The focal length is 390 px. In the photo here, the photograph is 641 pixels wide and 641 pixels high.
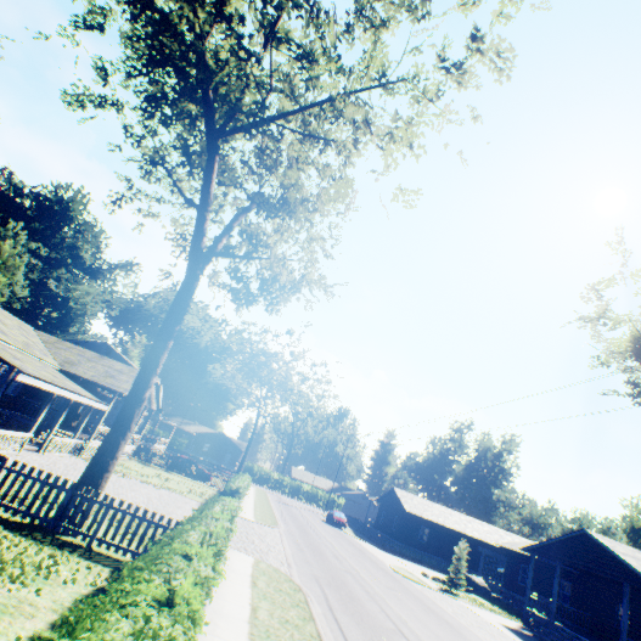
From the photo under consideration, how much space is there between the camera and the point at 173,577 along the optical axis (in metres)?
5.34

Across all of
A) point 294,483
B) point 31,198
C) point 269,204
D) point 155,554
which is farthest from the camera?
point 294,483

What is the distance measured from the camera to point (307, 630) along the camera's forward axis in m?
9.76

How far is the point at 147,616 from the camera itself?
10.7 feet

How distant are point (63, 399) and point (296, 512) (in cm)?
2746

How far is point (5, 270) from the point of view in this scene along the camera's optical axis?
44691 millimetres

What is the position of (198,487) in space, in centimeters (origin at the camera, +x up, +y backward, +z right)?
(-1390, -3217, -1002)

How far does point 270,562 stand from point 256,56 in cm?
1802

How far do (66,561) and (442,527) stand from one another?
44439 millimetres

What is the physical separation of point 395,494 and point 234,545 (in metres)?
37.6

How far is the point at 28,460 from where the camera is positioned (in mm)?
18097

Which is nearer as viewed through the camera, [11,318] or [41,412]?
[41,412]

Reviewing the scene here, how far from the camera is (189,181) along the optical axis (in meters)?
24.2

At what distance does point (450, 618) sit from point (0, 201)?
218 feet

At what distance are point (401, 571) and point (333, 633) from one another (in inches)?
808

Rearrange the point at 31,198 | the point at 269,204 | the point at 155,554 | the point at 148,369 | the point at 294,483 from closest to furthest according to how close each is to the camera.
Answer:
the point at 155,554
the point at 148,369
the point at 269,204
the point at 31,198
the point at 294,483

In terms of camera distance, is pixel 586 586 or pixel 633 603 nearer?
pixel 633 603

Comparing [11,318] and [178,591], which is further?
[11,318]

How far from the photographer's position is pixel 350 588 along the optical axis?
54.8ft

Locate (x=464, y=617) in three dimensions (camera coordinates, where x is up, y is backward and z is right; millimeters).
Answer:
(-15574, -19516, 7541)

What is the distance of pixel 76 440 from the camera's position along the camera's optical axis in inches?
930

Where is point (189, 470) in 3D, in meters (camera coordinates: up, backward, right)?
(-13.97, -36.07, -12.10)

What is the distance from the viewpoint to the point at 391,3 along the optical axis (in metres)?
11.1
